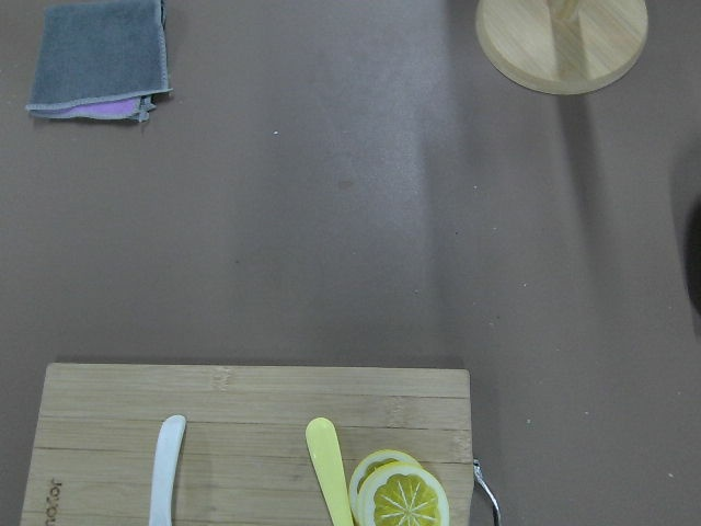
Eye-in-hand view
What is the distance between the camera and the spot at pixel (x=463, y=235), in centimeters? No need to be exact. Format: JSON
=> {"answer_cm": 41}
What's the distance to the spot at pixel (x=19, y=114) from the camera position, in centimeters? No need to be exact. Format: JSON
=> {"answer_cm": 48}
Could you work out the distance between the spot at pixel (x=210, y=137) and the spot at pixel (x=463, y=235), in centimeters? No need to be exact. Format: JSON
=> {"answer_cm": 24}
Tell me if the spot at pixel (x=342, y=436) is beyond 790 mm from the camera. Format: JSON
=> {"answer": false}
